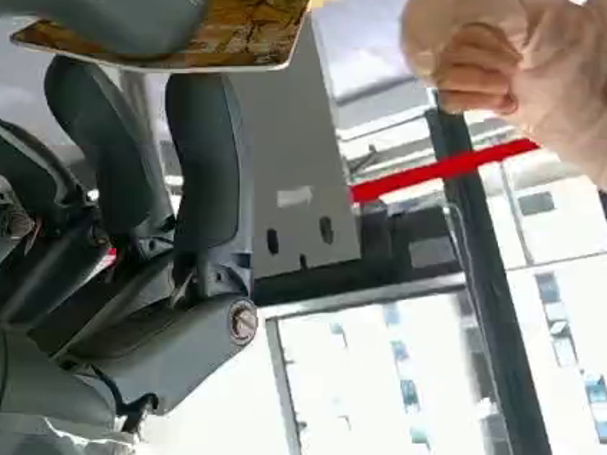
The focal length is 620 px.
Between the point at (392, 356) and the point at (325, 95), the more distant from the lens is the point at (392, 356).
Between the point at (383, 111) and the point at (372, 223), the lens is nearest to the point at (372, 223).
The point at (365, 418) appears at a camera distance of 3.82m.
